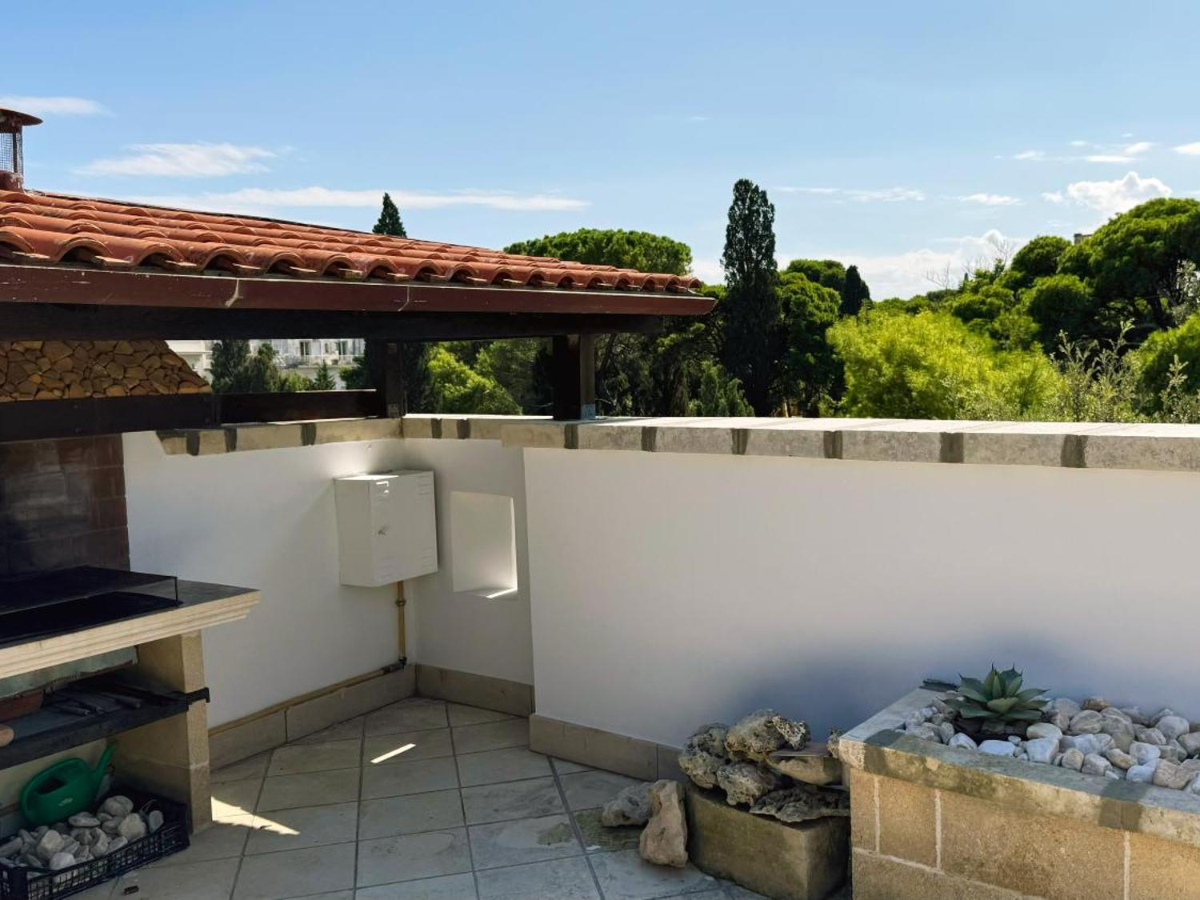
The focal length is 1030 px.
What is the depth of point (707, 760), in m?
4.934
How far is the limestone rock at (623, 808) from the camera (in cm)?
531.6
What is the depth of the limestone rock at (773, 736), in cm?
471.1
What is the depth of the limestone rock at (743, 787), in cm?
470.3
